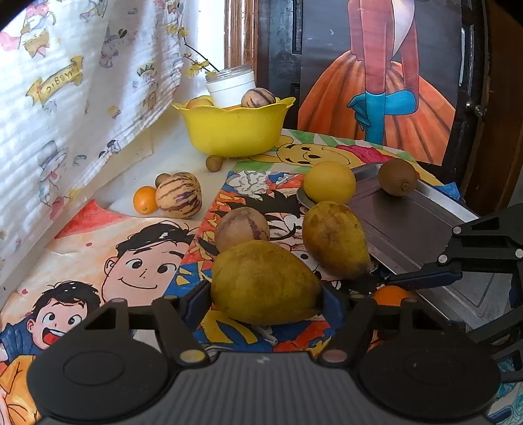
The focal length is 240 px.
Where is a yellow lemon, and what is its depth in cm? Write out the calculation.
Position in the image: (329, 180)
Opposite edges: (303, 181), (356, 183)
Apparent size = √((356 − 303)² + (183 − 181)²) = 53 px
Actual size ≈ 6.2 cm
Distance = focal length × actual size ÷ apparent size = 240 × 6.2 ÷ 53 = 28.1 cm
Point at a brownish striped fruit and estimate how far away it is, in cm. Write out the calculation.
Position in the image: (178, 195)
Opposite edges: (178, 172), (178, 218)
Apparent size = 218 − 172 = 46 px
Actual size ≈ 4.8 cm
Distance = focal length × actual size ÷ apparent size = 240 × 4.8 ÷ 46 = 25.0 cm
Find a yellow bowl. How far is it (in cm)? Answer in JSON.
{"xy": [238, 131], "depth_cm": 35.5}
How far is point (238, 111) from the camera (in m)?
0.322
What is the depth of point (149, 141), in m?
0.359
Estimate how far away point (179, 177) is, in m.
0.240
